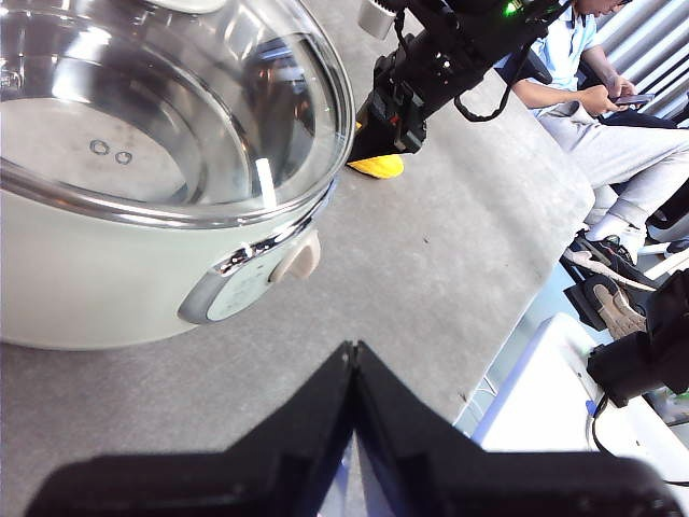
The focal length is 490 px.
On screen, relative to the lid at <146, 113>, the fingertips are lower.
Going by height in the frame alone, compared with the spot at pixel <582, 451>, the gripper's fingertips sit higher.
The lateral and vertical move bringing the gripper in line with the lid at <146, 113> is 144 millimeters left and 47 millimeters up.
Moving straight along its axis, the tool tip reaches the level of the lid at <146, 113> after 244 millimeters.
